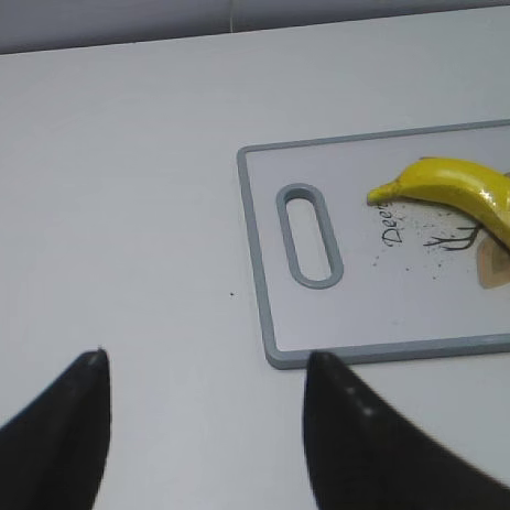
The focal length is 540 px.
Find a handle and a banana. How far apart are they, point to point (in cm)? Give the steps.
Handle: pixel (295, 192), depth ~ 47.0 cm
Banana: pixel (474, 187), depth ~ 41.2 cm
Difference in the image plane ~ 12.4 cm
Depth difference = 47.0 - 41.2 = 5.8 cm
Distance = sqrt(difference in the image plane**2 + depth difference**2) = sqrt(12.4**2 + 5.8**2) = 13.7 cm
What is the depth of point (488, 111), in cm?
51.6
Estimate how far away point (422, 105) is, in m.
0.53
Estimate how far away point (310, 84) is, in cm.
57.5
